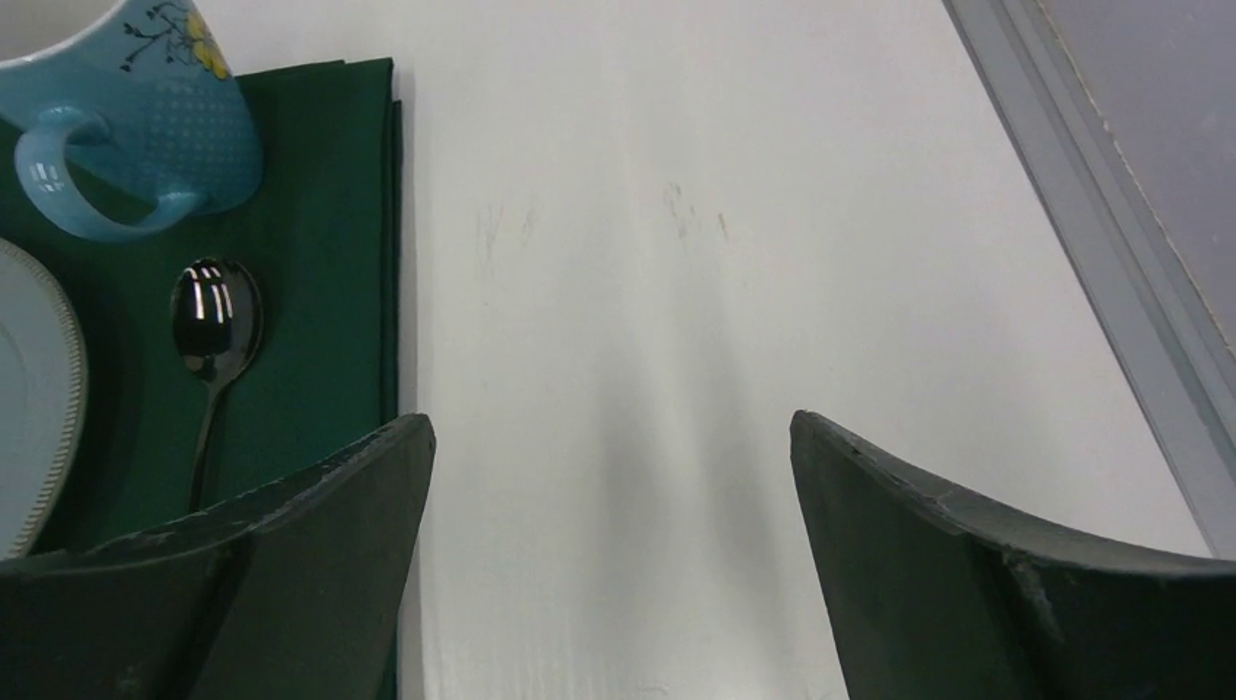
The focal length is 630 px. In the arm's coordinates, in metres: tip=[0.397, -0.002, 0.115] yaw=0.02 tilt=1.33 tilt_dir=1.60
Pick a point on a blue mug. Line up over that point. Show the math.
Blue mug: pixel (121, 101)
Spot straight below the gripper: (618, 511)
Offset right in the picture ≈ -0.177 m
Offset up in the picture ≈ 0.129 m
Picture right, in the arm's axes = (cos(yaw), sin(yaw)) = (cos(0.02), sin(0.02)) = (1.000, 0.020)
Picture up, in the arm's axes = (-sin(yaw), cos(yaw)) = (-0.020, 1.000)
Move = offset right × picture right + offset up × picture up = -0.177 × (1.000, 0.020) + 0.129 × (-0.020, 1.000) = (-0.180, 0.125) m
Goal = tip + move = (0.397, -0.002) + (-0.180, 0.125) = (0.217, 0.123) m
Distance to move = √((-0.180)² + 0.125²) = 0.219 m
Lined up before the move (within 0.02 m)? 0.219 ≥ 0.02, so no
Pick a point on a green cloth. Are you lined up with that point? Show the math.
Green cloth: pixel (311, 234)
Spot straight below the gripper: (618, 511)
Offset right in the picture ≈ -0.143 m
Offset up in the picture ≈ 0.125 m
Picture right, in the arm's axes = (cos(yaw), sin(yaw)) = (cos(0.02), sin(0.02)) = (1.000, 0.020)
Picture up, in the arm's axes = (-sin(yaw), cos(yaw)) = (-0.020, 1.000)
Move = offset right × picture right + offset up × picture up = -0.143 × (1.000, 0.020) + 0.125 × (-0.020, 1.000) = (-0.145, 0.122) m
Goal = tip + move = (0.397, -0.002) + (-0.145, 0.122) = (0.252, 0.120) m
Distance to move = √((-0.145)² + 0.122²) = 0.189 m
Lined up (within 0.02 m)? 0.189 ≥ 0.02, so no
